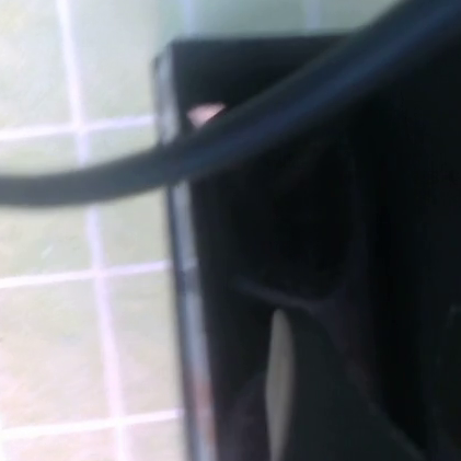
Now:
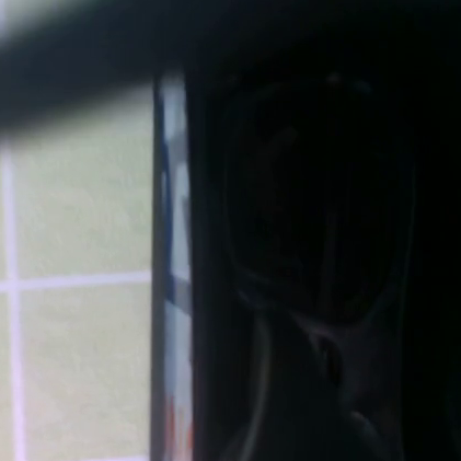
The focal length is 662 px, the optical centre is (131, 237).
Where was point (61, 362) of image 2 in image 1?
[142, 332]
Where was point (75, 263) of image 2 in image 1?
[147, 251]
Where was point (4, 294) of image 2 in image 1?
[92, 280]
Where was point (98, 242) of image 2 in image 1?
[165, 233]
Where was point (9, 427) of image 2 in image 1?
[104, 385]
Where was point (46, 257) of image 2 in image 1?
[125, 248]
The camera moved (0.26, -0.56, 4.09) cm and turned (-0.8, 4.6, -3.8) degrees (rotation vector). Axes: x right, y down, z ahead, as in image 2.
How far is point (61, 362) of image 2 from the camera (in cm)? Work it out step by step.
Match in image 1: (142, 332)
Lens distortion: small
Without the rotation = (142, 332) rotated by (0.8, -4.6, 3.8) degrees = (83, 322)
Disparity in y = 322 − 362 = -40 px
Pixels from centre = 322 − 237 = 85 px
Depth = (focal length × move down − pixels from centre × move ahead) / disparity = (662 × (-0.56) − 85 × 4.09) / (-40) = (-370.72 − 347.65) / (-40) = -718.37 / (-40) = 18.0 cm
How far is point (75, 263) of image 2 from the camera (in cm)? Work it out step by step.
Match in image 1: (147, 251)
Lens distortion: small
Without the rotation = (147, 251) rotated by (0.8, -4.6, 3.8) degrees = (93, 241)
Disparity in y = 241 − 263 = -22 px
Pixels from centre = 241 − 237 = 4 px
Depth = (focal length × move down − pixels from centre × move ahead) / disparity = (662 × (-0.56) − 4 × 4.09) / (-22) = (-370.72 − 16.36) / (-22) = -387.08 / (-22) = 17.6 cm
